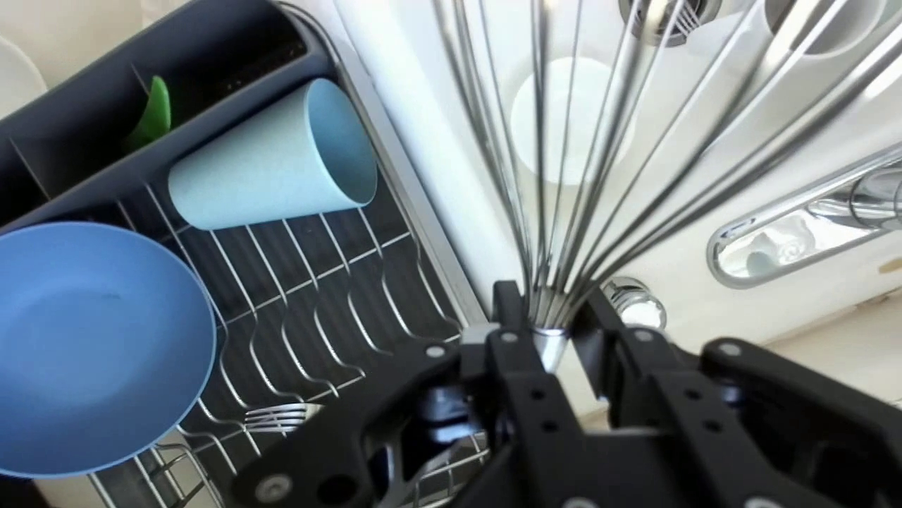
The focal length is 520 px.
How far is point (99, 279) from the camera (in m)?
0.405
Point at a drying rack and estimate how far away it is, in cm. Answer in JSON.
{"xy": [340, 284], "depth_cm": 42.7}
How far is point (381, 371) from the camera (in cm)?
11.3
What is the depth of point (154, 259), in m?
0.393
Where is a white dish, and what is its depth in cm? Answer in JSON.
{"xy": [23, 85], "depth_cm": 44.2}
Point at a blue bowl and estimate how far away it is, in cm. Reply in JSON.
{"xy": [108, 325], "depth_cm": 41.1}
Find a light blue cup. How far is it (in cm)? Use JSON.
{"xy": [286, 168], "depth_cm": 32.5}
